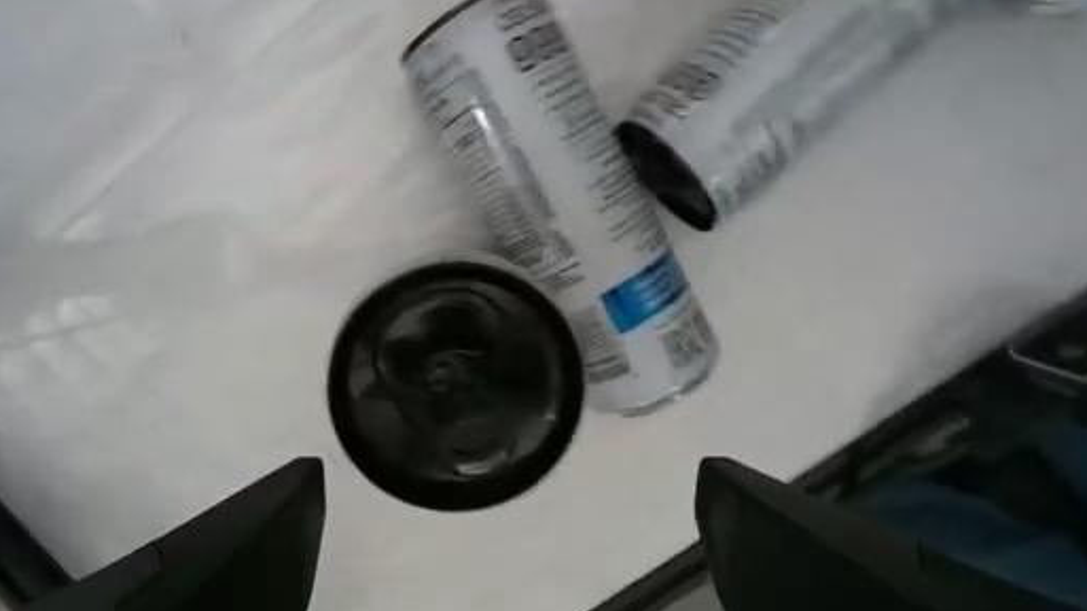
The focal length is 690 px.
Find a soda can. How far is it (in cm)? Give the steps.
Pixel: (518, 121)
Edges: (494, 238), (629, 168)
Span in pixels = sqrt((629 - 494)^2 + (238 - 168)^2) = 152 px
Actual span ≈ 5.2 cm
Depth = focal length * actual span / span in pixels = 690 * 5.2 / 152 = 23.6 cm
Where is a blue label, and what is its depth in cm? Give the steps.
Pixel: (651, 291)
Edges: (611, 316), (680, 272)
Span in pixels = sqrt((680 - 611)^2 + (316 - 272)^2) = 82 px
Actual span ≈ 3.0 cm
Depth = focal length * actual span / span in pixels = 690 * 3.0 / 82 = 25.2 cm
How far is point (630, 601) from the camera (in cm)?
32.3
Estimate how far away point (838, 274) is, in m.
0.291
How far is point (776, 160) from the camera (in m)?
0.232
